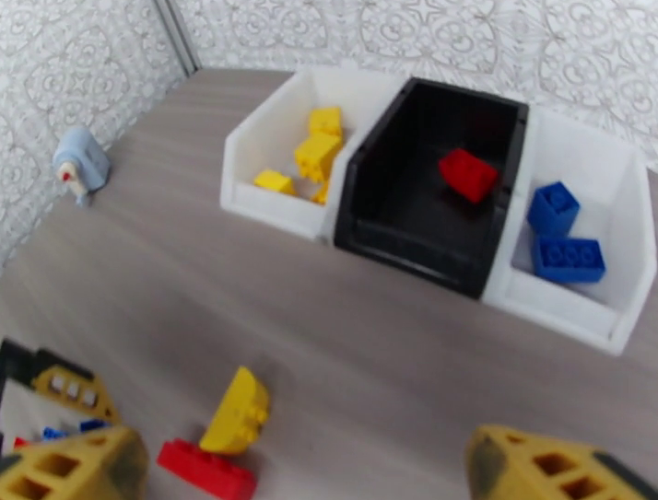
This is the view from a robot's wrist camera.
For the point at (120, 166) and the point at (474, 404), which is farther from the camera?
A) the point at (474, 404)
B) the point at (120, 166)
B)
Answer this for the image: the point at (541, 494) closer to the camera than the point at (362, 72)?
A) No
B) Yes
B)
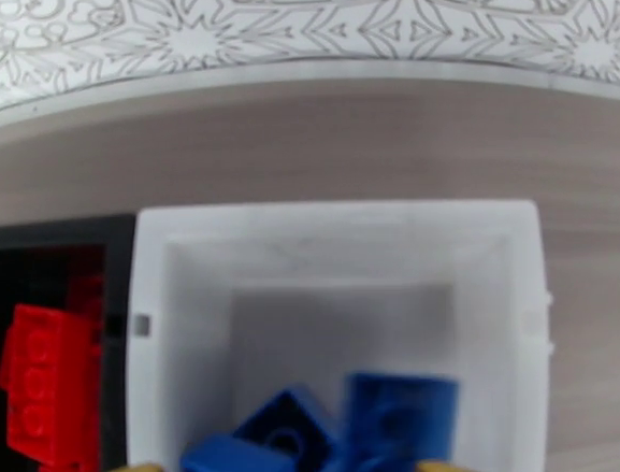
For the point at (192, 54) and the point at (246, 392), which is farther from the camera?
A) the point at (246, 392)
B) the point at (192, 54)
B)
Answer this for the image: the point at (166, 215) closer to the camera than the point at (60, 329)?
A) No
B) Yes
B)
